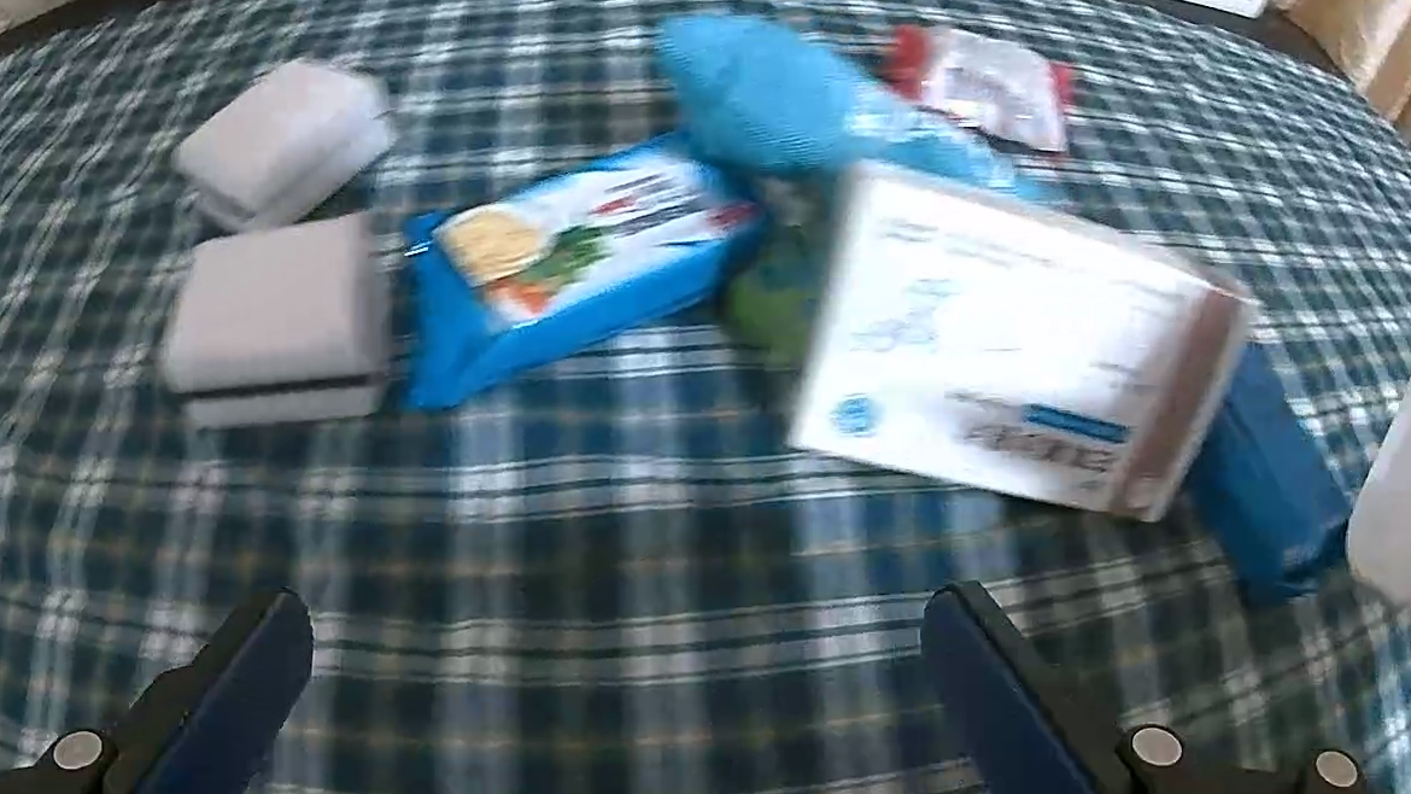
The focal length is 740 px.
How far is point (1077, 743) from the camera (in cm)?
6.3
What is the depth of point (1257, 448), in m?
0.144
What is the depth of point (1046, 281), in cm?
13.4
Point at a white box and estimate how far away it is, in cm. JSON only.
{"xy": [988, 344], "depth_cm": 14.3}
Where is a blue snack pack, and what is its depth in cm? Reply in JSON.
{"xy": [579, 257], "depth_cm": 18.1}
